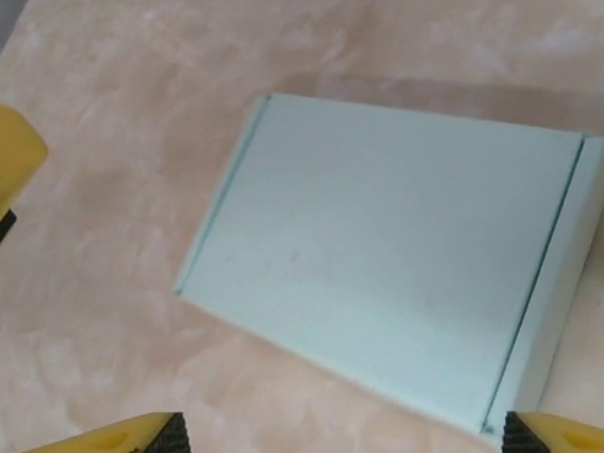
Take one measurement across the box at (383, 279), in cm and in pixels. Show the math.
Physical size ≈ 10.2 cm
Edges: (344, 377), (448, 117)
Size in pixels = √((448 - 344)² + (377 - 117)²) = 280 px
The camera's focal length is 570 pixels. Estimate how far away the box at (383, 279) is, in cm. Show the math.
Depth = focal length · physical size / size in pixels = 570 · 10.2 / 280 = 20.8 cm
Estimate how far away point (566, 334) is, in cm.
20.7
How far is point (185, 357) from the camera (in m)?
0.29
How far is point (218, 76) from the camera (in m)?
0.35
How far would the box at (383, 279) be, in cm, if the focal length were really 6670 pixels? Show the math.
Depth = focal length · physical size / size in pixels = 6670 · 10.2 / 280 = 243.0 cm
